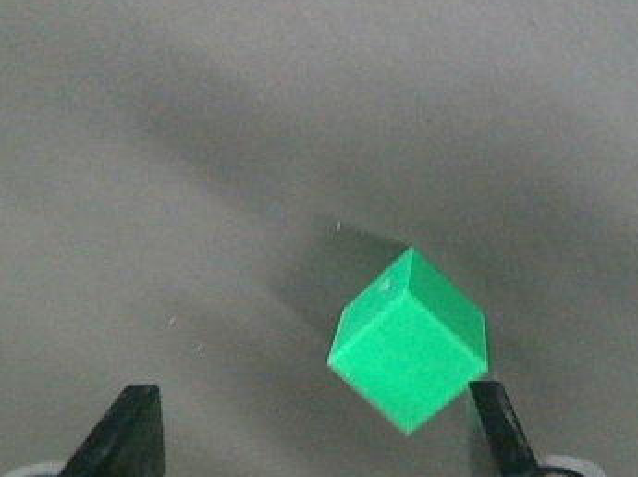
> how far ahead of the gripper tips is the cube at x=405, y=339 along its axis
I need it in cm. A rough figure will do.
5
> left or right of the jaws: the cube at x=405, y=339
right
